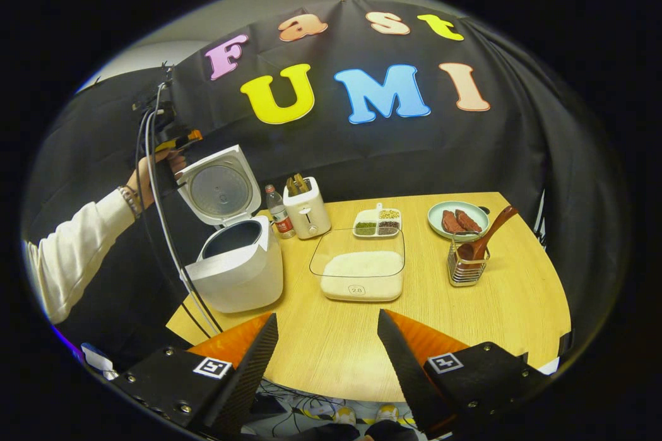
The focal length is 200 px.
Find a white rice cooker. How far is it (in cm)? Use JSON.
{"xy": [235, 272], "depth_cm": 36.5}
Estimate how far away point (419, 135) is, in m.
0.665
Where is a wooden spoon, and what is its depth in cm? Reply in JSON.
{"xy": [472, 250], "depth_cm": 31.7}
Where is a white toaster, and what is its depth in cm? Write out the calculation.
Location: (307, 213)
Endpoints: (288, 214), (323, 202)
Size in the image = √((323 − 288)² + (214 − 202)²) = 37 px
Real size ≈ 11.5 cm
Distance = focal length × real size / size in the image = 200 × 11.5 / 37 = 62.2 cm
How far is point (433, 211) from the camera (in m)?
0.588
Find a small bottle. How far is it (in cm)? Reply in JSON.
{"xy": [276, 207], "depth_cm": 63.1}
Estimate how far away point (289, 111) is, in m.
0.693
